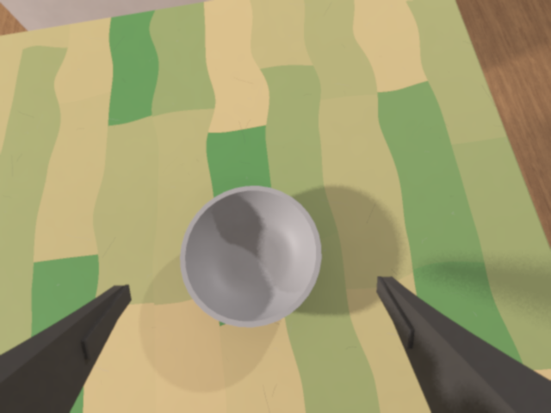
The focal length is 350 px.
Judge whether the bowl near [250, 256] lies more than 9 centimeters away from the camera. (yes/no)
yes
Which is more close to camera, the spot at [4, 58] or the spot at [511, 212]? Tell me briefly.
The spot at [511, 212], it seems.
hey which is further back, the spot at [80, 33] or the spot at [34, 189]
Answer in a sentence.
The spot at [80, 33], it's more distant.
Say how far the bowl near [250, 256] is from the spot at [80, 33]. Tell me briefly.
Around 25.1 centimeters.
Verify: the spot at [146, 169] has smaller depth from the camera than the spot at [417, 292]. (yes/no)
no
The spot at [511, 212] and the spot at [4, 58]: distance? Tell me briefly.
Estimated: 41.1 centimeters.
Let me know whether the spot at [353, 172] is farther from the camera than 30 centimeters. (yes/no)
no
